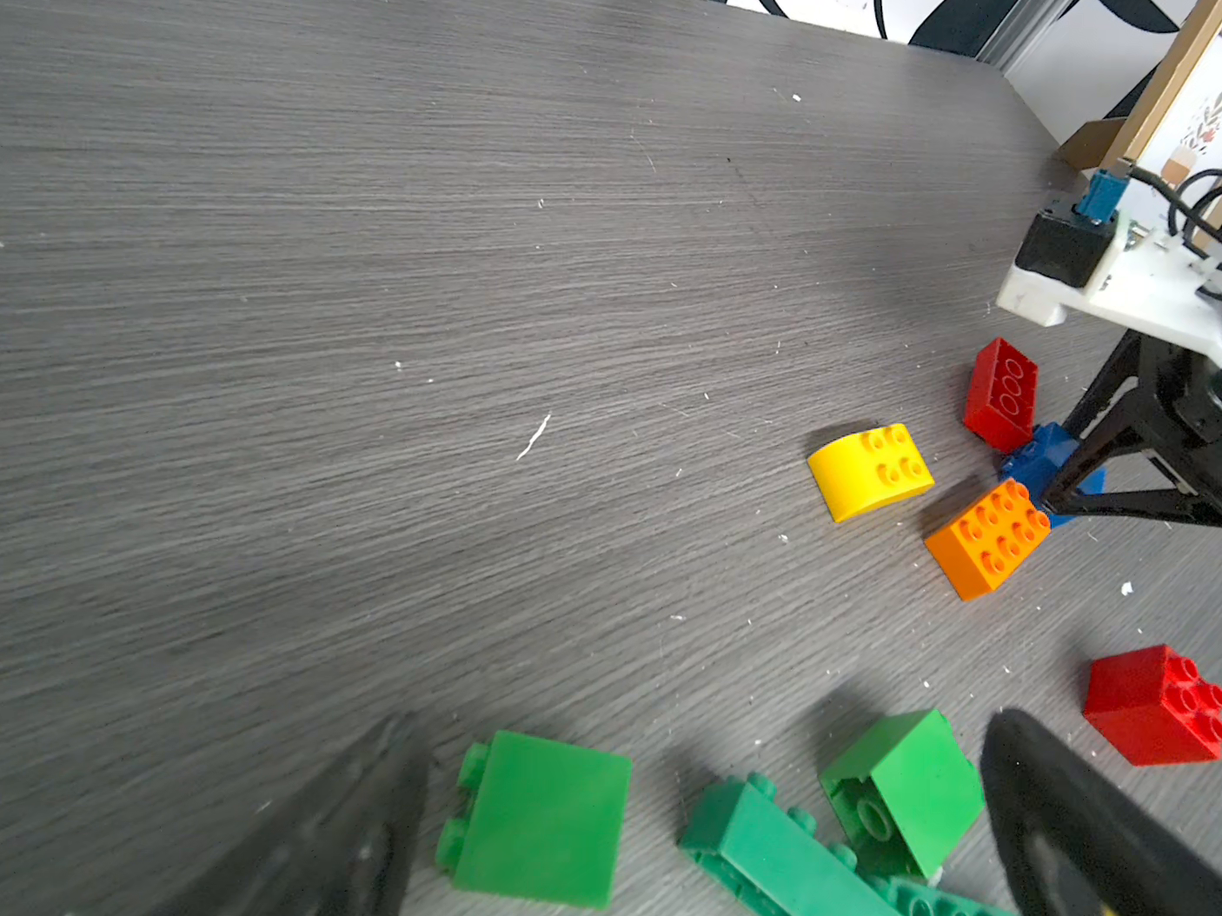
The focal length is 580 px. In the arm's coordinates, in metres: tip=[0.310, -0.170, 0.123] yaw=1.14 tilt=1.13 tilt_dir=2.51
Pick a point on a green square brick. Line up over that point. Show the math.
Green square brick: pixel (541, 819)
Where the gripper would land: (580, 791)
Error right in the picture ≈ -0.009 m
Error up in the picture ≈ -0.006 m
Picture right, in the arm's axes = (cos(yaw), sin(yaw)) = (cos(1.14), sin(1.14)) = (0.418, 0.909)
Picture up, in the arm's axes = (-sin(yaw), cos(yaw)) = (-0.909, 0.418)
Move = error right × picture right + error up × picture up = -0.009 × (0.418, 0.909) + (-0.006) × (-0.909, 0.418) = (0.002, -0.011) m
Target = tip + move = (0.310, -0.170) + (0.002, -0.011) = (0.312, -0.181) m
Distance to move = √(0.002² + (-0.011)²) = 0.011 m
Lined up before the move (within 0.02 m)? 0.011 < 0.02, so yes
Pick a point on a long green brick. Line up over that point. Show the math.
Long green brick: pixel (785, 865)
Where the gripper would land: (580, 791)
Error right in the picture ≈ 0.061 m
Error up in the picture ≈ -0.015 m
Picture right, in the arm's axes = (cos(yaw), sin(yaw)) = (cos(1.14), sin(1.14)) = (0.418, 0.909)
Picture up, in the arm's axes = (-sin(yaw), cos(yaw)) = (-0.909, 0.418)
Move = error right × picture right + error up × picture up = 0.061 × (0.418, 0.909) + (-0.015) × (-0.909, 0.418) = (0.039, 0.049) m
Target = tip + move = (0.310, -0.170) + (0.039, 0.049) = (0.349, -0.121) m
Distance to move = √(0.039² + 0.049²) = 0.063 m
Lined up before the move (within 0.02 m)? 0.063 ≥ 0.02, so no
